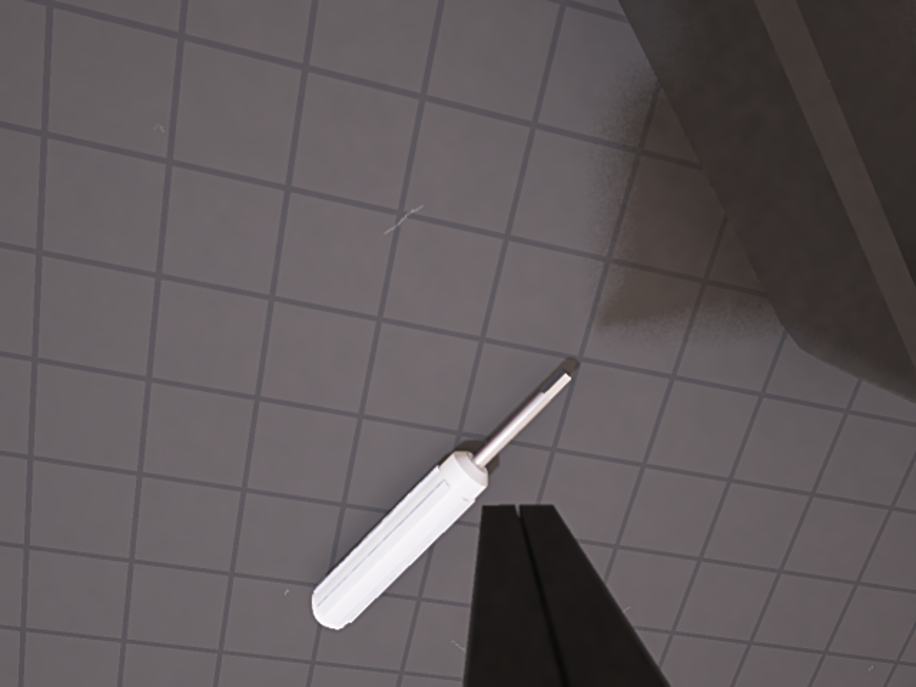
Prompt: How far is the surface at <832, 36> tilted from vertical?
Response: 90°

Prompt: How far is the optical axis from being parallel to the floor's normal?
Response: 16°

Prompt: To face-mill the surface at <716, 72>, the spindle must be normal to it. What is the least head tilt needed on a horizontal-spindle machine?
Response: 0°

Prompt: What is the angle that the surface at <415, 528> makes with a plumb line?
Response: 82°

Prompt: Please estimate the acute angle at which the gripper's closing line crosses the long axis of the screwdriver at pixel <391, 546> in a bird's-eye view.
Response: 46°

